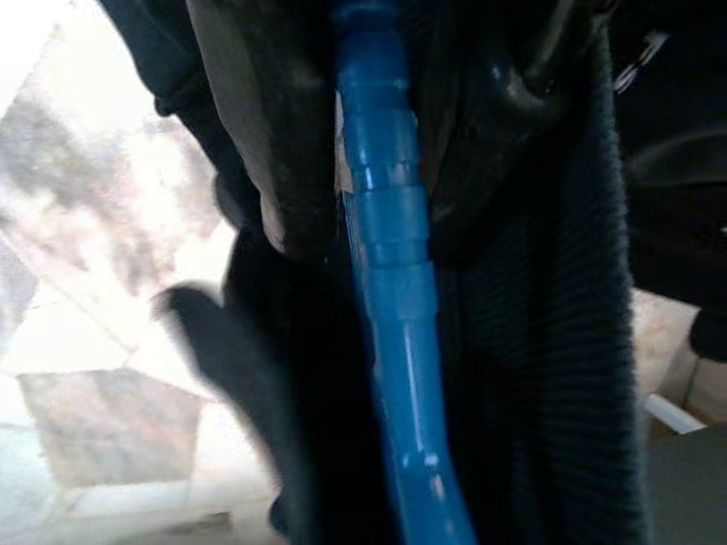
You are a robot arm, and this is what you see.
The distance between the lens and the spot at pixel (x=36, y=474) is 0.812 m.
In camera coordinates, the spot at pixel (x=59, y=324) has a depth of 0.727 m.
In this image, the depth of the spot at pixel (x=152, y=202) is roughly 0.698 m.
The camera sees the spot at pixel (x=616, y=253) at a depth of 0.060 m.
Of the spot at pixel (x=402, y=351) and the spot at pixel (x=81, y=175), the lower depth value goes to the spot at pixel (x=402, y=351).
